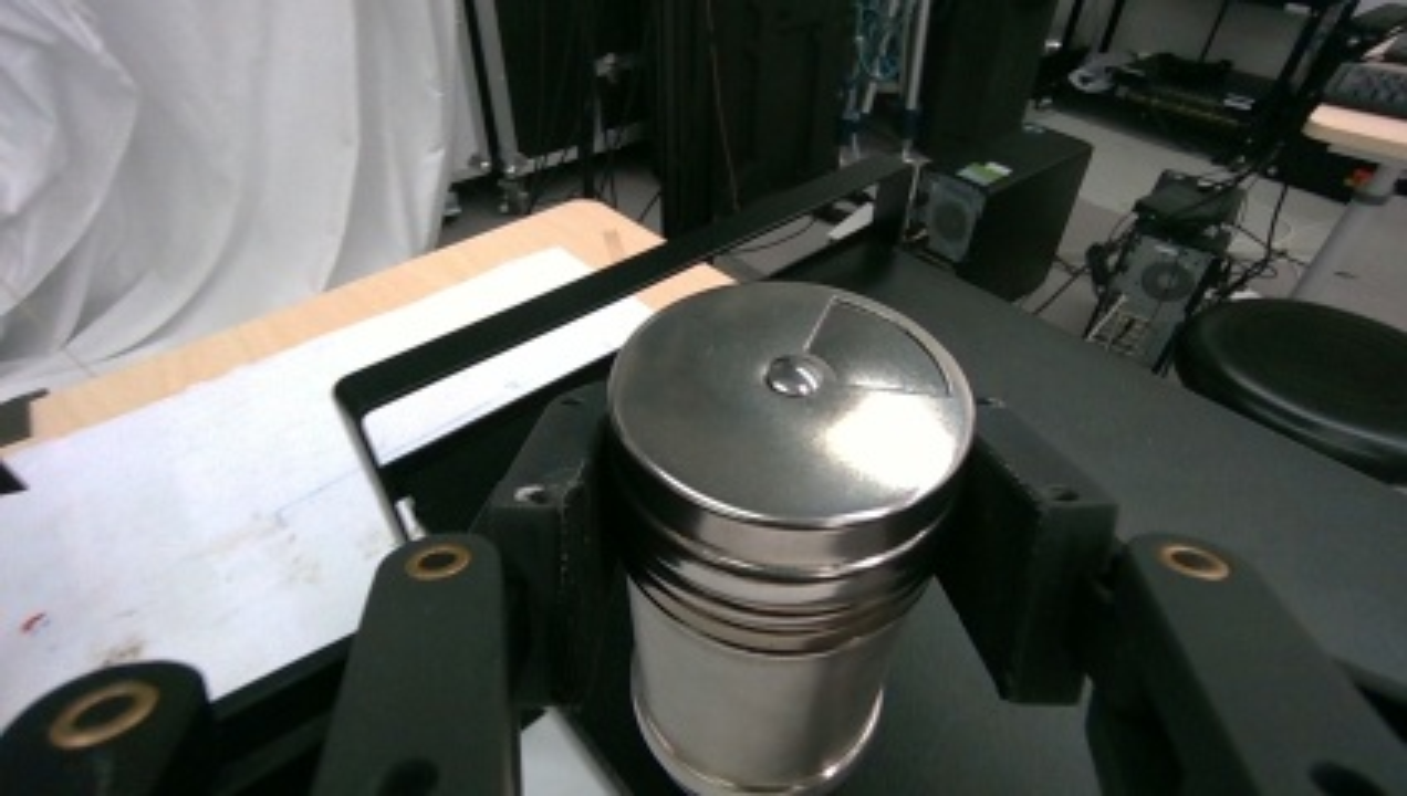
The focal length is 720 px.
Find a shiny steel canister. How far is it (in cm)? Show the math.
Position in the image: (794, 399)
Endpoints: (625, 537), (934, 537)
Size in pixels = 934 - 625 = 309 px
Actual size ~ 3.3 cm
Depth = focal length * actual size / size in pixels = 720 * 3.3 / 309 = 7.7 cm
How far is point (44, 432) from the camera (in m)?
0.422
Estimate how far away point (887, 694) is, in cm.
15.0
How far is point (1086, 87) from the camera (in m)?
2.498
